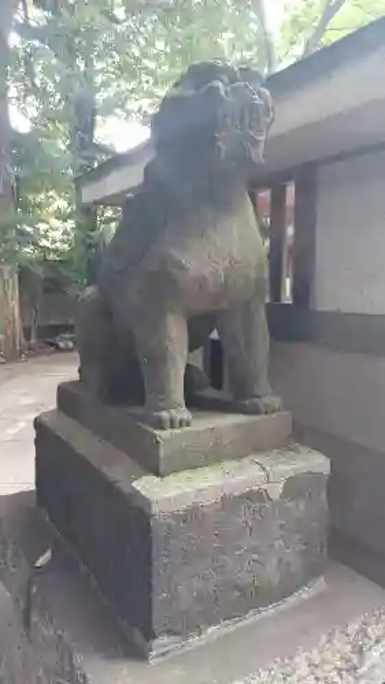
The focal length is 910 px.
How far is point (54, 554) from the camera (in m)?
2.725
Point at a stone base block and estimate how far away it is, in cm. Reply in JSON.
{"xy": [184, 530], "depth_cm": 218.9}
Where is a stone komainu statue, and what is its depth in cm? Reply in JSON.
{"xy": [185, 256], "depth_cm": 226.4}
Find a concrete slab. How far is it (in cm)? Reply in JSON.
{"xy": [176, 442], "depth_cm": 225.1}
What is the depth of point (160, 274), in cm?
227.3
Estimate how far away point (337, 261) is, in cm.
291.2
